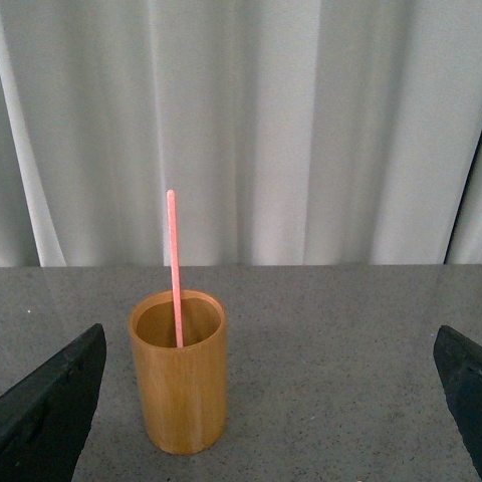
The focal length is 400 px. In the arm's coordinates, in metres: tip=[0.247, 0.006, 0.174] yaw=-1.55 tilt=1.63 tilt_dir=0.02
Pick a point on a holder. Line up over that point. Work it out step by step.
Holder: at (178, 378)
Going straight down, the gripper lands: below the picture
Gap right in the picture ~ -0.055 m
Gap up in the picture ~ 0.157 m
Picture right, in the arm's axes = (cos(yaw), sin(yaw)) = (cos(-1.55), sin(-1.55)) = (0.021, -1.000)
Picture up, in the arm's axes = (-sin(yaw), cos(yaw)) = (1.000, 0.021)
Move = gap right * picture right + gap up * picture up = -0.055 * (0.021, -1.000) + 0.157 * (1.000, 0.021) = (0.156, 0.058) m
Goal = tip + move = (0.247, 0.006) + (0.156, 0.058) = (0.403, 0.064) m
Distance to move = sqrt(0.156**2 + 0.058**2) = 0.166 m
Lined up before moving (within 0.02 m)? 0.166 >= 0.02, so no
